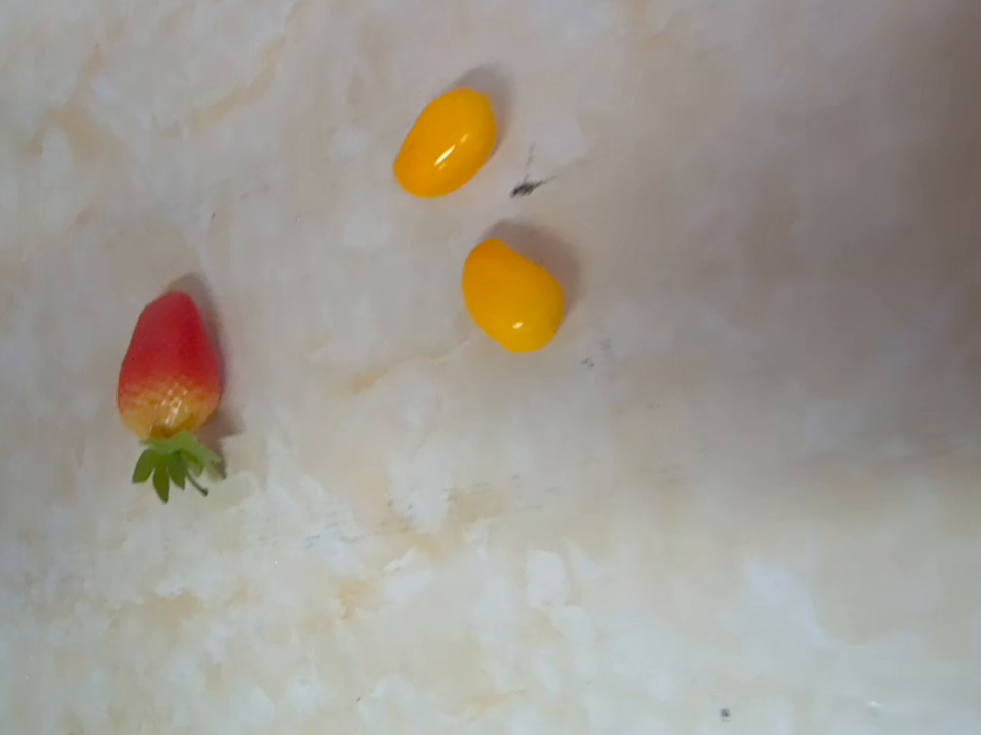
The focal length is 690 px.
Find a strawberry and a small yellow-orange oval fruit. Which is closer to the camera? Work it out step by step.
Strawberry: pixel (169, 375), depth ≈ 26.2 cm
Small yellow-orange oval fruit: pixel (449, 145), depth ≈ 22.3 cm
Compare the depths: 22.3 < 26.2
Closer to the camera: small yellow-orange oval fruit
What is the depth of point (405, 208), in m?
0.254
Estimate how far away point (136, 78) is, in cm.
33.3
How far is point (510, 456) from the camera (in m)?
0.227
